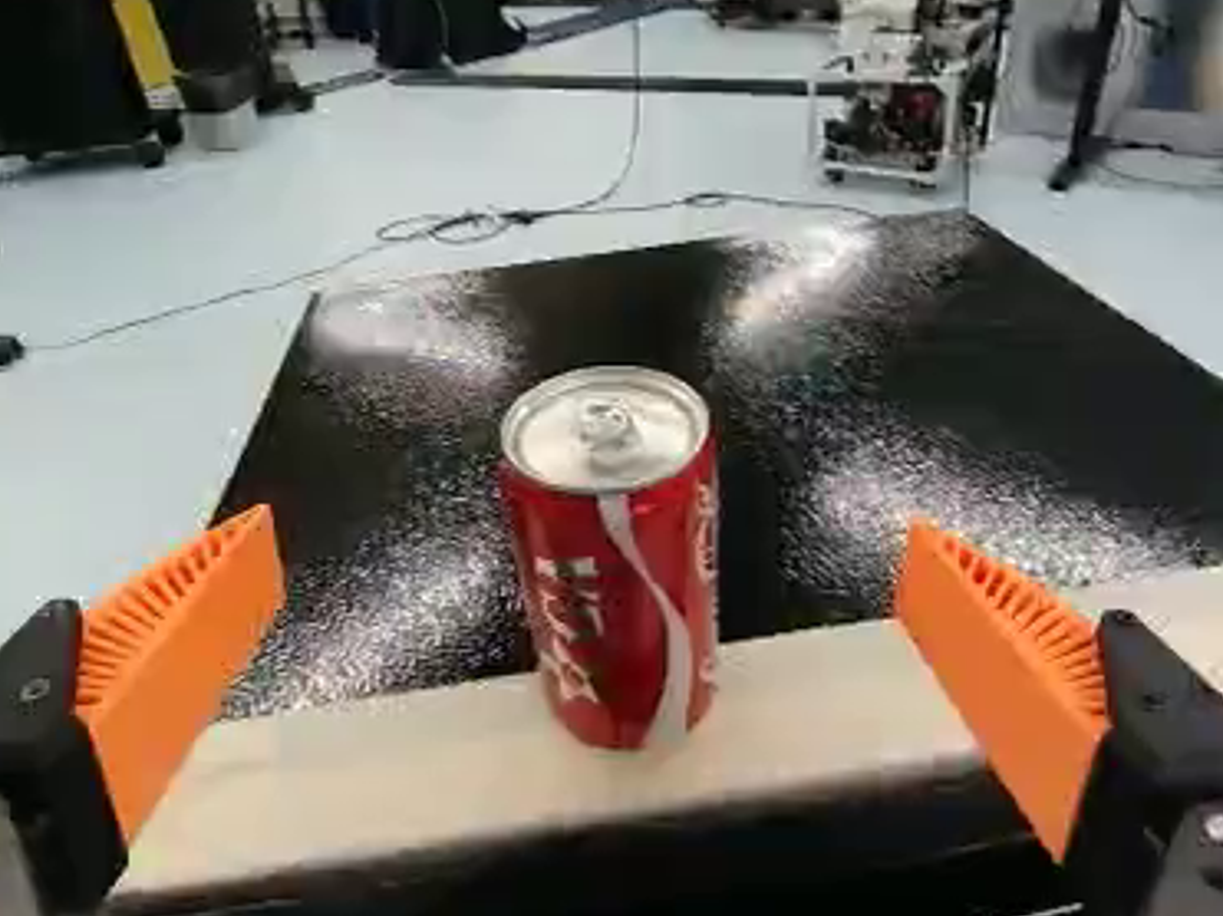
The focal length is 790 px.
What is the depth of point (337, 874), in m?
0.222
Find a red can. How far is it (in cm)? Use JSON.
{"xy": [611, 459], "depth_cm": 19.7}
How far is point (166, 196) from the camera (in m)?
3.491
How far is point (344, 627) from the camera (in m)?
0.297
